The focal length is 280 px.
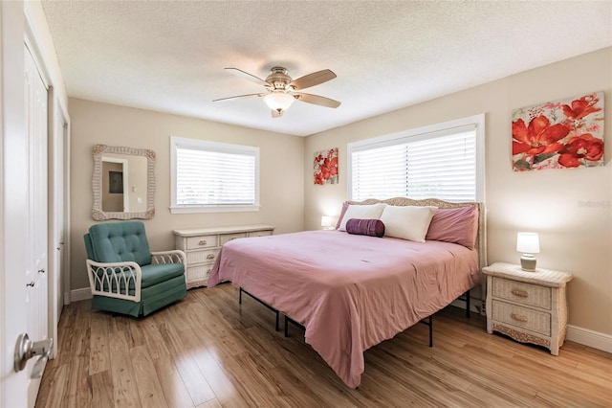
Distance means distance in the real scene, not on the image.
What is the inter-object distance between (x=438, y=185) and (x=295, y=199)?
275 cm

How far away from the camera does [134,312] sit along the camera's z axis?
2.85 m

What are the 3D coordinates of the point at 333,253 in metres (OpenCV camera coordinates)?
(0.25, 0.44, 2.50)

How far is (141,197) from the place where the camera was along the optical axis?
12.6 feet

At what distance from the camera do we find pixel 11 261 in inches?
24.1

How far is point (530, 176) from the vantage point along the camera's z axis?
276 centimetres

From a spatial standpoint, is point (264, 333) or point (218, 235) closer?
point (264, 333)

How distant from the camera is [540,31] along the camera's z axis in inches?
83.1

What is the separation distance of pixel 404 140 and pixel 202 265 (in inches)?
131

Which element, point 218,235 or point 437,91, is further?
point 218,235

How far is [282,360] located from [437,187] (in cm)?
269

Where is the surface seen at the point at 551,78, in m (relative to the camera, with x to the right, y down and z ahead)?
(2.31, -1.19, 2.62)

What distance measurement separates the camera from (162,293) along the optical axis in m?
3.07

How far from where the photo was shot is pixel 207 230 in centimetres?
409

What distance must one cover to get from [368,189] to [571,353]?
281cm

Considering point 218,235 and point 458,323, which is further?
point 218,235

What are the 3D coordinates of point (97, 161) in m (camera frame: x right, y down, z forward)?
(-2.66, -0.54, 3.53)

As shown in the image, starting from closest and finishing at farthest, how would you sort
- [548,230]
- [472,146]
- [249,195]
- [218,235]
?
[548,230] → [472,146] → [218,235] → [249,195]

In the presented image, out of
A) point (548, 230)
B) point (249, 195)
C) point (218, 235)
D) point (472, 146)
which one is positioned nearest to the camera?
point (548, 230)

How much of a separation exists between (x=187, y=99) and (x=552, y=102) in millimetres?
3906

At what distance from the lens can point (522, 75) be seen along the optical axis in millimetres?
2787

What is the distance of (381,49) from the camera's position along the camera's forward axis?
2.36m

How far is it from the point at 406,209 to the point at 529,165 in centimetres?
125
